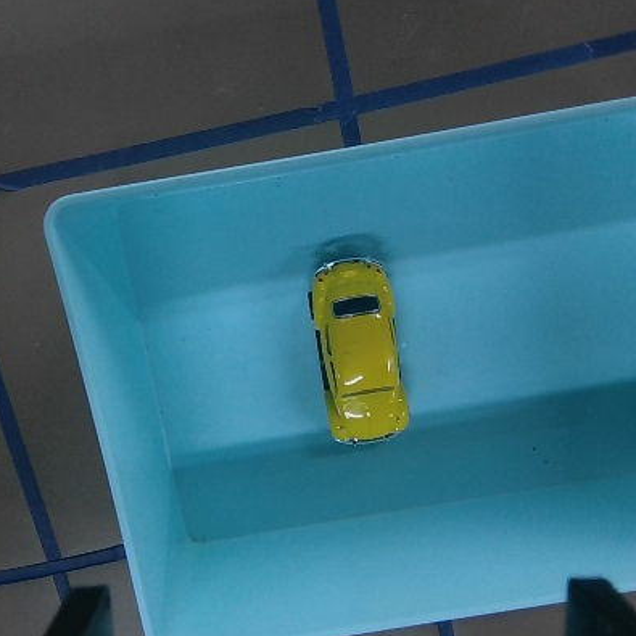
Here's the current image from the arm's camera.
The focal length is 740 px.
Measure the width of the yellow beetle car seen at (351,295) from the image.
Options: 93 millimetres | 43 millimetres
43 millimetres

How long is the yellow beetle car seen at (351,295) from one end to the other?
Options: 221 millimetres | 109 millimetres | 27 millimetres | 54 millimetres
109 millimetres

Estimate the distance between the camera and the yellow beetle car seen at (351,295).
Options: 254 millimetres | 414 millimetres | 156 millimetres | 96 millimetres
414 millimetres

